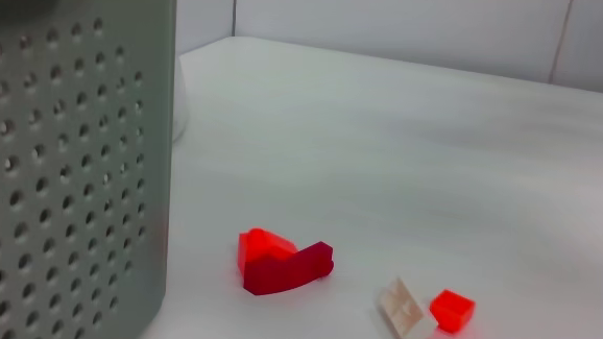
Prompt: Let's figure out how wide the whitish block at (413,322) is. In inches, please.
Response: Approximately 0.6 in.

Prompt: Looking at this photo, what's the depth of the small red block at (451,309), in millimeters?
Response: Estimated at 295 mm.

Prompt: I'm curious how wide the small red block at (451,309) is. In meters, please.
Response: It measures about 0.019 m.

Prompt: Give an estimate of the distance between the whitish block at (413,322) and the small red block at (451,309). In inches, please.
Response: Roughly 0.9 in.

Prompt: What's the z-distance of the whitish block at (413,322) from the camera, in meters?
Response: Looks like 0.286 m.

